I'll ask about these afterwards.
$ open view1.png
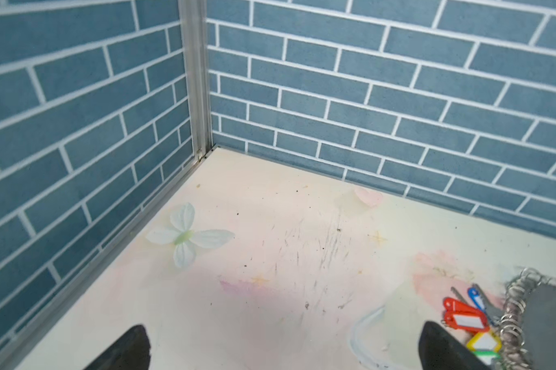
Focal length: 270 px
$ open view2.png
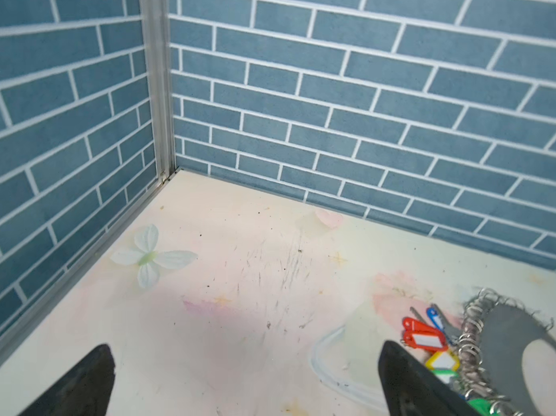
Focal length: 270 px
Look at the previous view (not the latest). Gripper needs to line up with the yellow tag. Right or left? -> Right.
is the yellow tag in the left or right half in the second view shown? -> Right.
